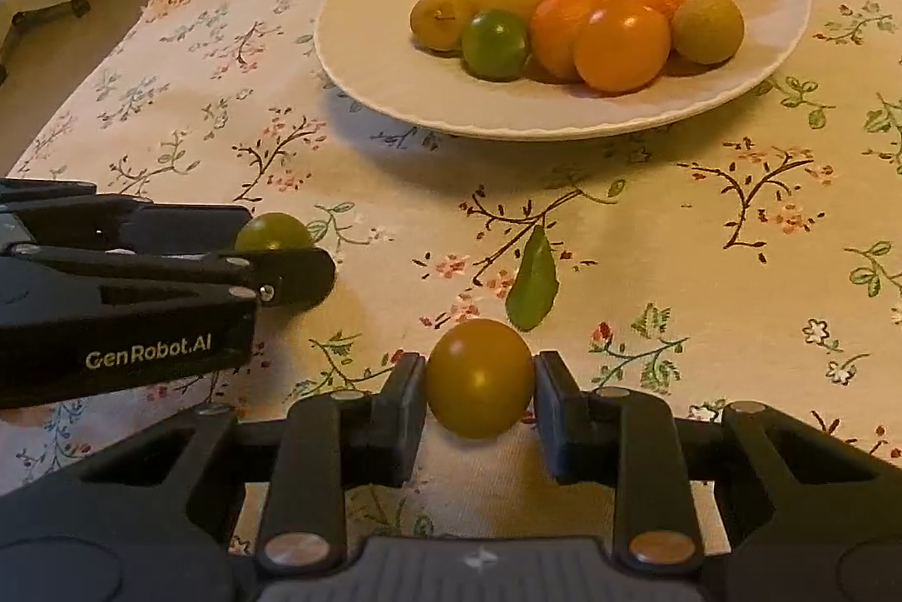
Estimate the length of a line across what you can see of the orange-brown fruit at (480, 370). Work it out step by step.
Physical size ≈ 2.8 cm
Opposite edges: (480, 318), (480, 440)
Apparent size = 440 - 318 = 122 px
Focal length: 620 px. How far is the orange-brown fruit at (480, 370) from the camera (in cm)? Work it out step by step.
Distance from the camera = focal length * physical size / apparent size = 620 * 2.8 / 122 = 14.2 cm
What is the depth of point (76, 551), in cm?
4.7
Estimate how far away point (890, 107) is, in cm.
20.7
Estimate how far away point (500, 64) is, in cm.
23.7
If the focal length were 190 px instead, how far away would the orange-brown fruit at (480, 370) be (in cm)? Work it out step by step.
Distance from the camera = focal length * physical size / apparent size = 190 * 2.8 / 122 = 4.4 cm
